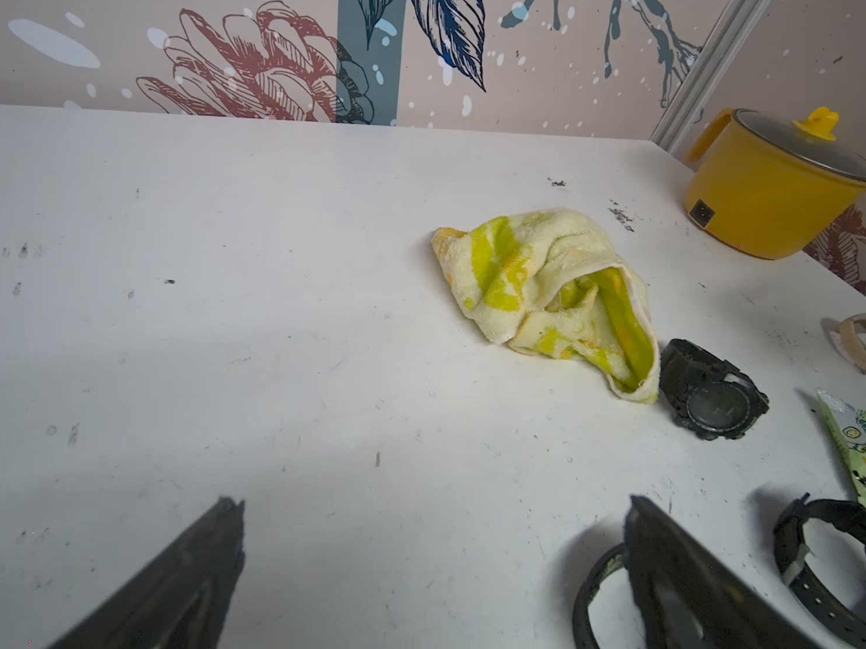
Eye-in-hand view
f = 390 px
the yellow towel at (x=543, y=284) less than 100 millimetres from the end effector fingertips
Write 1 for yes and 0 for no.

0

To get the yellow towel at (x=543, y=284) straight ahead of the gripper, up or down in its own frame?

down

